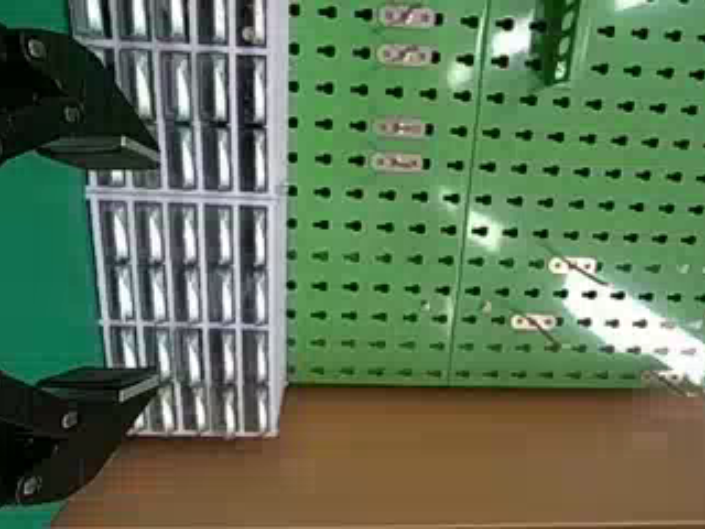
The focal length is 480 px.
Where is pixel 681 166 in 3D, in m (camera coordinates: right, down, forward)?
(0.568, -0.169, 0.803)

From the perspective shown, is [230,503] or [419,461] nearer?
[230,503]

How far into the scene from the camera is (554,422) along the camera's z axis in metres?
0.837

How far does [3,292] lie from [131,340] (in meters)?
0.223

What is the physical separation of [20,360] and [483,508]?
1.936 ft

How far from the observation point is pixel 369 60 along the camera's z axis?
74.9 cm

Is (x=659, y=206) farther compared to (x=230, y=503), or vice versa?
(x=659, y=206)

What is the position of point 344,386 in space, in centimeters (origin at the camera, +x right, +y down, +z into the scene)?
(-1.5, 24.1, 93.4)

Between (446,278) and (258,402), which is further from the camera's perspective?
(446,278)

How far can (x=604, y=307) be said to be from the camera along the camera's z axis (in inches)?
34.44

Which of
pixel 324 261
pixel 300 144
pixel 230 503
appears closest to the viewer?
pixel 230 503

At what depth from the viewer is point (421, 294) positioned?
85.9 centimetres

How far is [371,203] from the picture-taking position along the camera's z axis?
81.2cm

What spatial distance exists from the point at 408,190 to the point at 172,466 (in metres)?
0.563

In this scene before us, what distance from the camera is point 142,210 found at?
63.2 centimetres

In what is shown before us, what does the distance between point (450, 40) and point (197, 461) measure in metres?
0.752

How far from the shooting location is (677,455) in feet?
2.504

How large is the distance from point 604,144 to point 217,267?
0.658 m

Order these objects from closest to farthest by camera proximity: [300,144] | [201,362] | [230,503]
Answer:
[230,503] < [201,362] < [300,144]

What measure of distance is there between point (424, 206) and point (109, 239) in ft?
1.592

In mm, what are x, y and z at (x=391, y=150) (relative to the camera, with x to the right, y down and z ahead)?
(64, -187, 788)

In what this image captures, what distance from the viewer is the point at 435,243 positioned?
834mm

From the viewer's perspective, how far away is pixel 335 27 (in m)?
0.736
